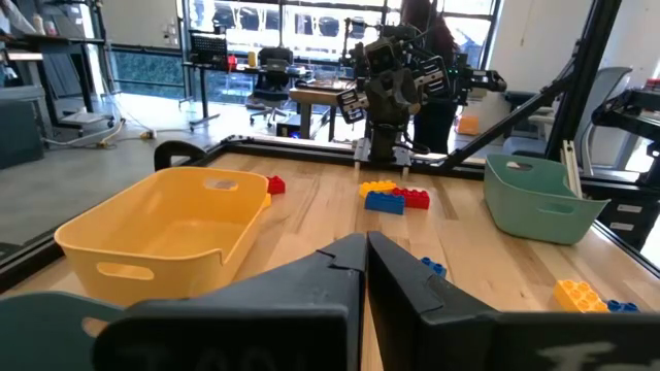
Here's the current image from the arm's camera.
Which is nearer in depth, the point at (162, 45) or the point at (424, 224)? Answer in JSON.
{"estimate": "point at (424, 224)"}

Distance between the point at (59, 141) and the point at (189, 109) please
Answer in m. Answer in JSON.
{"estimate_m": 1.63}

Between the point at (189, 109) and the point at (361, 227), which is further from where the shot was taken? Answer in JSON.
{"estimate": "point at (189, 109)"}

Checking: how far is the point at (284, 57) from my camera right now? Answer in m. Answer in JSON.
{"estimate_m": 3.84}

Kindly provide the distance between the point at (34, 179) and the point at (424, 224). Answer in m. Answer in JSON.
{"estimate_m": 3.03}

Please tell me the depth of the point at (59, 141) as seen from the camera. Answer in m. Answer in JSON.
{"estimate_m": 3.12}

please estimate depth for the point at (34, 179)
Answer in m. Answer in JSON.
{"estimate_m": 2.44}

